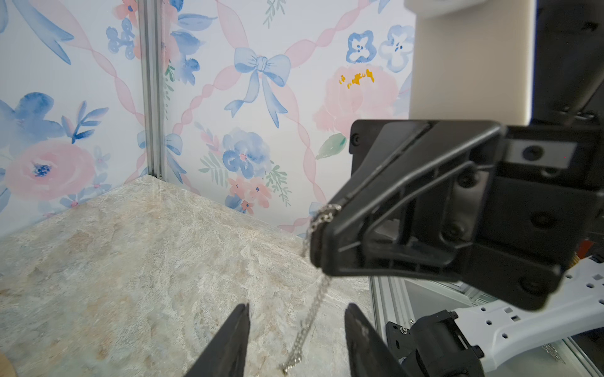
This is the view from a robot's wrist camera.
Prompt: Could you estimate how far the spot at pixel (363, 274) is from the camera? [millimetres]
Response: 72 millimeters

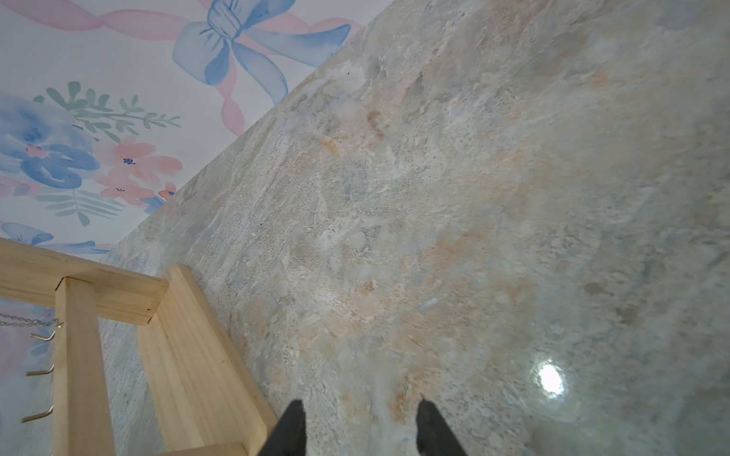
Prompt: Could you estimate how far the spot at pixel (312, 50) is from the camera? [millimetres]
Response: 333 millimeters

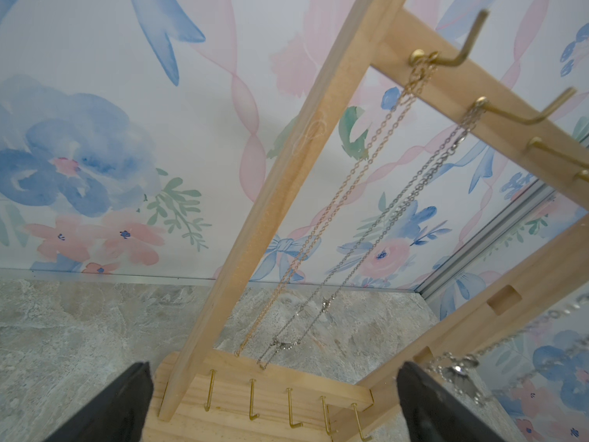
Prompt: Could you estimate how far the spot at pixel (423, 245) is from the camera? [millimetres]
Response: 614 millimeters

